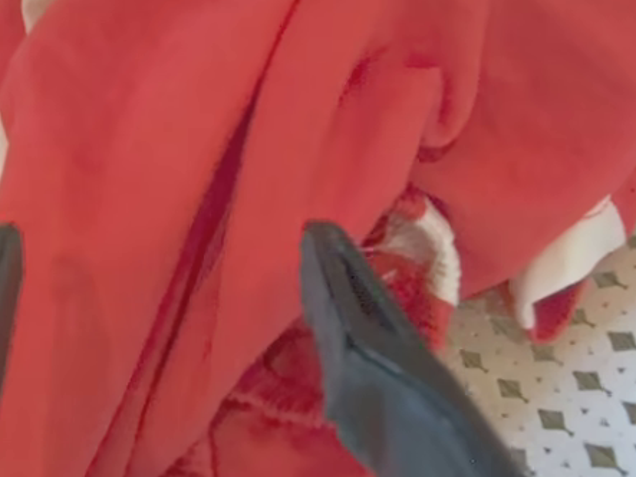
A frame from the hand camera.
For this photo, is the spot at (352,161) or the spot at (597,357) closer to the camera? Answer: The spot at (352,161).
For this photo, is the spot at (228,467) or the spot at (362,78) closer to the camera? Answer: The spot at (362,78).
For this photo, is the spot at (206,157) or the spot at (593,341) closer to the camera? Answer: The spot at (206,157).
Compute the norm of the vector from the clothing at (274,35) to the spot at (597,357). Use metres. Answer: 0.109 m.
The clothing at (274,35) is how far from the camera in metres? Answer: 0.142 m.
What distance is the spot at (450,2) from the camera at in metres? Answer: 0.146 m.
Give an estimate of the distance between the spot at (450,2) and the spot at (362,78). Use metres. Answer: 0.023 m.
